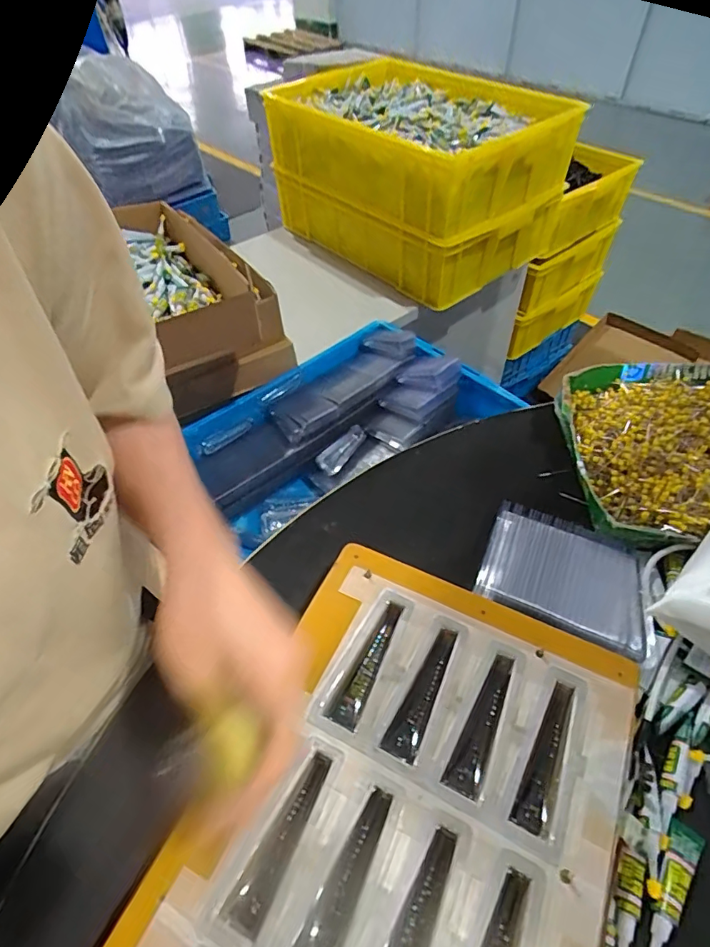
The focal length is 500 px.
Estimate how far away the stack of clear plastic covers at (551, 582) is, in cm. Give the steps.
Edge pixels: (485, 548), (650, 620)
Physical span ≈ 14.8 cm
Span in the image = √((650 − 485)² + (620 − 548)²) = 180 px
Distance = focal length × physical span / span in the image = 500 × 14.8 / 180 = 41.1 cm
